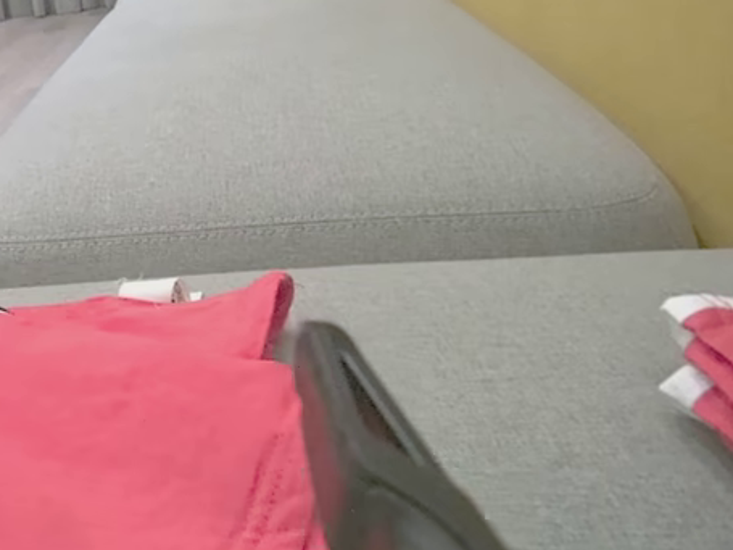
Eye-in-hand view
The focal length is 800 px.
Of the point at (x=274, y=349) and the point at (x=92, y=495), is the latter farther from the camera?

No.

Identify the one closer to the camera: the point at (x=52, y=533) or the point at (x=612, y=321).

Pretty sure it's the point at (x=52, y=533).

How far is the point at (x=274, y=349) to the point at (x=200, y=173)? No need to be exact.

Just about 30 cm.

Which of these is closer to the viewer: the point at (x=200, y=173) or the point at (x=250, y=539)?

The point at (x=250, y=539).

